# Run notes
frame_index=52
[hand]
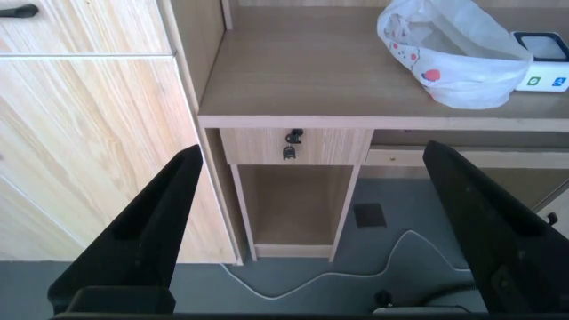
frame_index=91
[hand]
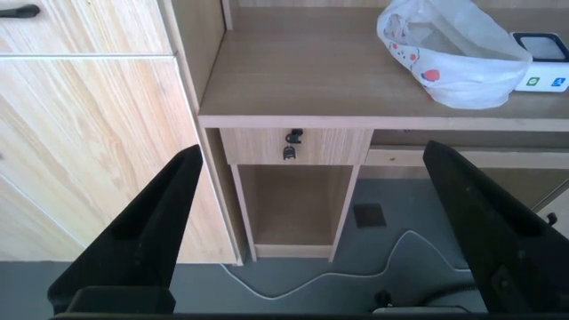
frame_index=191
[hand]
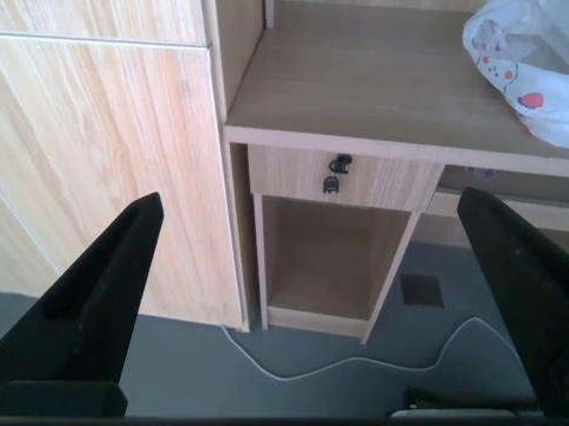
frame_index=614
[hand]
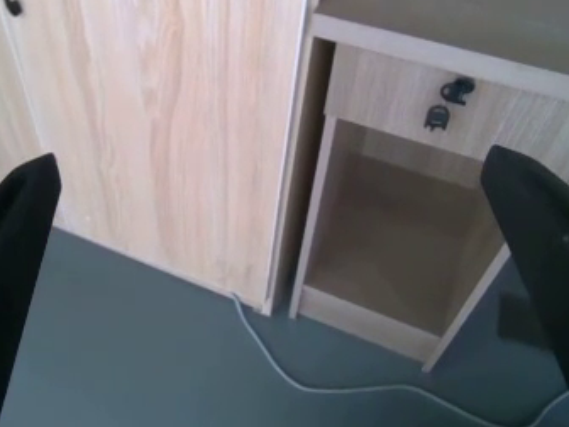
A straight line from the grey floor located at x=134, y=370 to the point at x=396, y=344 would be 0.525 m long.
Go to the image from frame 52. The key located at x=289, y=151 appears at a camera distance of 0.564 m.
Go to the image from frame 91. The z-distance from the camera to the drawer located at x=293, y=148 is 0.564 m.
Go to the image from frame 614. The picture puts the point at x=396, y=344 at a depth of 1.136 m.
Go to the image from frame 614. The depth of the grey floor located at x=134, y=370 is 1.102 m.
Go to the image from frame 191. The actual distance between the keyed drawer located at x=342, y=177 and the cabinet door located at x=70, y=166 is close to 0.471 m.
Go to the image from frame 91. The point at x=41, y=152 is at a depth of 0.605 m.
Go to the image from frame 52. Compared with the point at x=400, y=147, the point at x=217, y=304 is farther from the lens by 0.409 m.
